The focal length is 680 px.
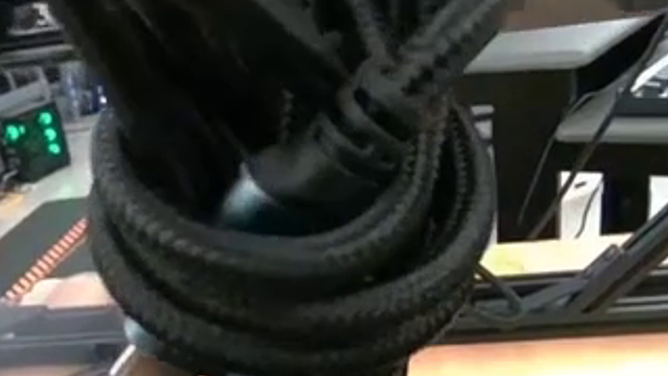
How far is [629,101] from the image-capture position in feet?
2.631

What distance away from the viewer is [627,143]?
0.781m

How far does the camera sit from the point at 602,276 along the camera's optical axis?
52.2 centimetres

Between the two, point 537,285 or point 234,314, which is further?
point 537,285

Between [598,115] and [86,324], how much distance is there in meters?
0.601

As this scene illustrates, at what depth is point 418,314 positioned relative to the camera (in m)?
0.063

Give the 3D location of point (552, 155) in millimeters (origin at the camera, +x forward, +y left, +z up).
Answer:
(830, -245, 34)

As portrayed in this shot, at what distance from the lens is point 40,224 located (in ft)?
11.658

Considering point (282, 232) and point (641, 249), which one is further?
point (641, 249)

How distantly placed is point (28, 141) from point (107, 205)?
191.75 inches

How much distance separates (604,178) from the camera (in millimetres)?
825

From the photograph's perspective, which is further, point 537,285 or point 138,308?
point 537,285

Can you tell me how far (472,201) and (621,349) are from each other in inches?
19.22

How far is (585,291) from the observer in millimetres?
524

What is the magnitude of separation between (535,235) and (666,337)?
320 millimetres

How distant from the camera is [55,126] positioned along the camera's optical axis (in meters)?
4.612

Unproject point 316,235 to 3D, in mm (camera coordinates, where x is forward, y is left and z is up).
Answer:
(62, 2, -4)
